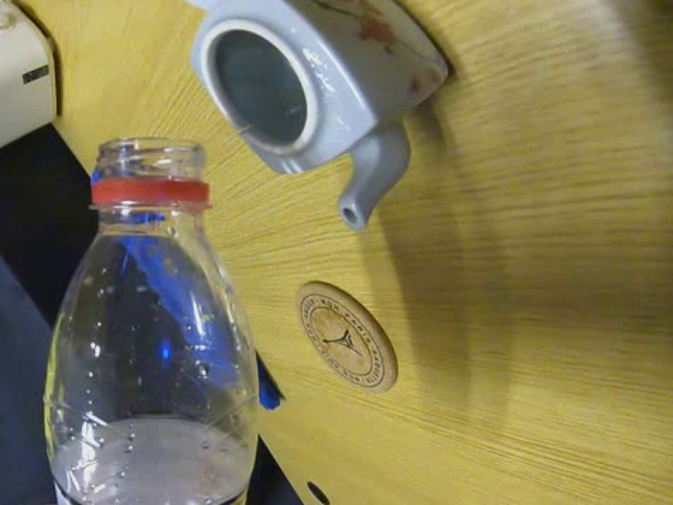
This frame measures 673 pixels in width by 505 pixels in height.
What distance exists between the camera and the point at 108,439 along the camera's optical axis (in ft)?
0.257

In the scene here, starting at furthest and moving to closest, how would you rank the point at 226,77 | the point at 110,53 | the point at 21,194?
the point at 21,194, the point at 110,53, the point at 226,77

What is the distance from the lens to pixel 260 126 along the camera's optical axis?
138 mm

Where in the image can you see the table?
(569, 282)

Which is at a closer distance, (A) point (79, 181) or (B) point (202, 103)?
(B) point (202, 103)

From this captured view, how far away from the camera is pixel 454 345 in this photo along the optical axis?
24.6 cm

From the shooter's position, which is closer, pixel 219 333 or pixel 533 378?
pixel 219 333

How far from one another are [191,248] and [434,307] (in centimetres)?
17.3

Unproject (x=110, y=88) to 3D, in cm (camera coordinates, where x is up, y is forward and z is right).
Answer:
(18.8, 36.8, -19.3)

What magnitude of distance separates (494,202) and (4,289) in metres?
0.584

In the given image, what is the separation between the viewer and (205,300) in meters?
0.096

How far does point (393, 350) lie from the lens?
29.3 cm

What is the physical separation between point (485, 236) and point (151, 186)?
146 mm

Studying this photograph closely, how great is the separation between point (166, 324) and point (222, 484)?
4.5 cm

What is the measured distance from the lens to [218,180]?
13.42 inches

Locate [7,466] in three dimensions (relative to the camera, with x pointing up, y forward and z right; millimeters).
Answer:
(-350, 452, -457)

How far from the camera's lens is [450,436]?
29.1 cm

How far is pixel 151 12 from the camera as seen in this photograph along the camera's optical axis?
0.252 meters
